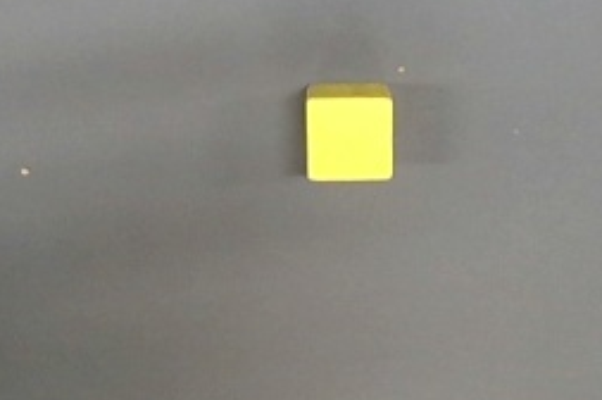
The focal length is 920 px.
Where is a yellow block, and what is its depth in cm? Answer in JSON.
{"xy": [348, 117], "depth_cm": 53.2}
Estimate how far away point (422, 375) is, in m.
0.626
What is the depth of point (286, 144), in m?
0.585
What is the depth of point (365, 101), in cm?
53.0
